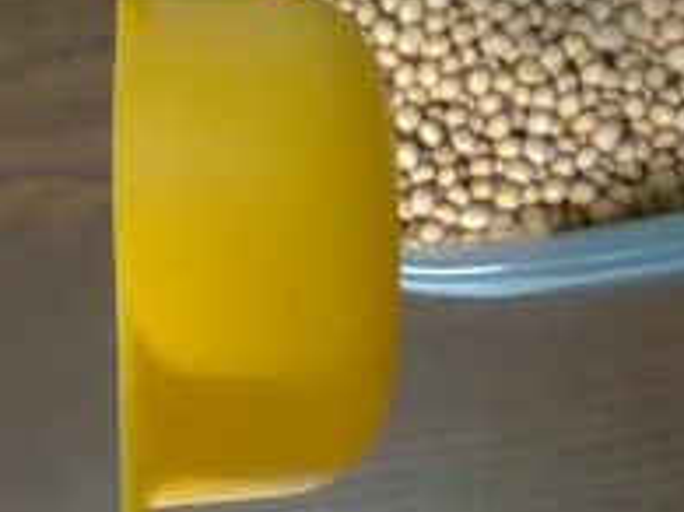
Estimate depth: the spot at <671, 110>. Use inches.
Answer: 12.3 in
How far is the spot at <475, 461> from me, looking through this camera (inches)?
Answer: 13.9 in
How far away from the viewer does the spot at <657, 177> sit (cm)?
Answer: 30.6 cm
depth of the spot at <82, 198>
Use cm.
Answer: 38.0 cm
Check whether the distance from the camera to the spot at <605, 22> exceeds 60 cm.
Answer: no
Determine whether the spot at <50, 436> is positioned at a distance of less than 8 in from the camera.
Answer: no
